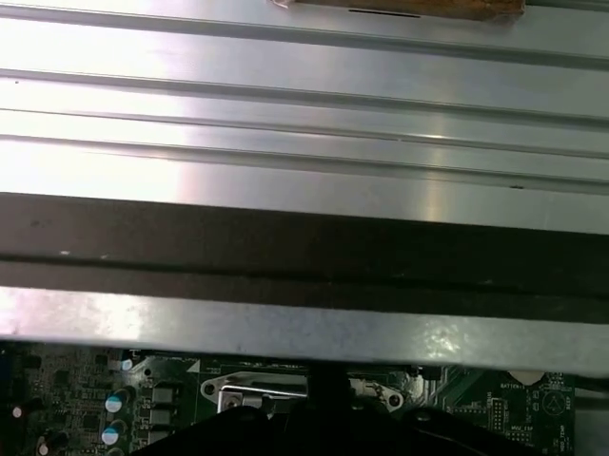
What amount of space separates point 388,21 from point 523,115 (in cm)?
10.2

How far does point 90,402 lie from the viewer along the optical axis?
0.187m

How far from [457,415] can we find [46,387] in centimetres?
20.9

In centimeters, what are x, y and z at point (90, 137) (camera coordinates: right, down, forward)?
(-12.5, -5.6, 22.2)

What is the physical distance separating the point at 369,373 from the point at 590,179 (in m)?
0.184

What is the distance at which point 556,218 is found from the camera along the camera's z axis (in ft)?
0.755

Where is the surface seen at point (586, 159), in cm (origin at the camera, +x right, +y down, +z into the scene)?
(17.8, -4.6, 23.5)

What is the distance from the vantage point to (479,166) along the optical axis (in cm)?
23.0

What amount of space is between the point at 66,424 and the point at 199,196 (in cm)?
13.6

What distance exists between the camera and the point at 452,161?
0.230m

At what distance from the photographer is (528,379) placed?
0.192 metres

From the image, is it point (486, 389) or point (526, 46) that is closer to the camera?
point (486, 389)

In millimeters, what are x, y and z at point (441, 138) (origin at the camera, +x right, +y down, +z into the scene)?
(84, -57, 229)

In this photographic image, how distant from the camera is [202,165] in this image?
0.743ft

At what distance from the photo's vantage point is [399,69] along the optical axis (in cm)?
23.0

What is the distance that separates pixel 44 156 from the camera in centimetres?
22.0

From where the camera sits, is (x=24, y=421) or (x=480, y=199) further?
(x=480, y=199)

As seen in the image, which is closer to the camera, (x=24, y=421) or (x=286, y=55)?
(x=24, y=421)

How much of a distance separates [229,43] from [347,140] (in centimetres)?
9.2

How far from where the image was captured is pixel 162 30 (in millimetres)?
227

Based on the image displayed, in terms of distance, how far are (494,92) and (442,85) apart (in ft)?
0.109
